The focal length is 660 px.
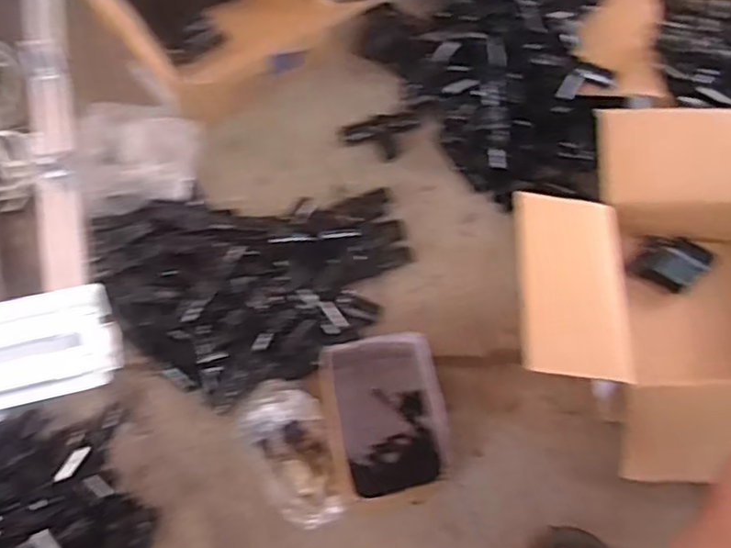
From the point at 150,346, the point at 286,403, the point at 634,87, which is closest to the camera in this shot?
the point at 286,403

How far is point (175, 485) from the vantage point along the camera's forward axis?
2.850 feet

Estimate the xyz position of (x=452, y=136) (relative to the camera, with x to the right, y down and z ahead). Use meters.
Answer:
(0.143, -0.227, 1.078)

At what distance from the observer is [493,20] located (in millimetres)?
1103

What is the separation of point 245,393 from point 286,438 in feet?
0.267

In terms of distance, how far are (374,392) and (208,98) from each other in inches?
21.01

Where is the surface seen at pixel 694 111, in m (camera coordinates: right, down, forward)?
(0.513, -0.253, 1.009)

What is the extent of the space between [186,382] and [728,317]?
77.5cm

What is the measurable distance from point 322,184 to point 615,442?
1.898ft

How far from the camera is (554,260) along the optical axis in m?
0.836

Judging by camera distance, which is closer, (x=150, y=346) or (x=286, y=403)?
(x=286, y=403)

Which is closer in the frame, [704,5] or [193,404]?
[193,404]

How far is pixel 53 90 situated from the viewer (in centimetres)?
95.5

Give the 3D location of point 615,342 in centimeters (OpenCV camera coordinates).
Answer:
(31.4, 8.6, 81.2)

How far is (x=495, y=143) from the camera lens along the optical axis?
1.046 m

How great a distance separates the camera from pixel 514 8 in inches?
43.10

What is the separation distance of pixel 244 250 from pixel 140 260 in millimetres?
176

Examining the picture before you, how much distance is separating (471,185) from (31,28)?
734 mm

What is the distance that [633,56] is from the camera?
41.05 inches

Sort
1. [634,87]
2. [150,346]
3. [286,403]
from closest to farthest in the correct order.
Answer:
[286,403] → [150,346] → [634,87]

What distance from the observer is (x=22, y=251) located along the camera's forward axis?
981mm

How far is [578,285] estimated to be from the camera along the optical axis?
0.835m
